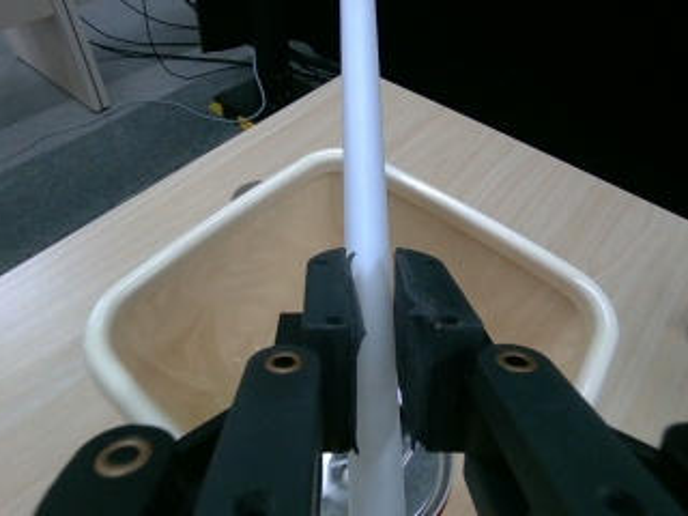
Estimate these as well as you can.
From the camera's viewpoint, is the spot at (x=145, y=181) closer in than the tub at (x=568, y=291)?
No
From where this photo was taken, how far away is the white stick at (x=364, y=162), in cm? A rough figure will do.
13 centimeters
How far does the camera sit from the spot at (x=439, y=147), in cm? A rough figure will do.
48 centimeters
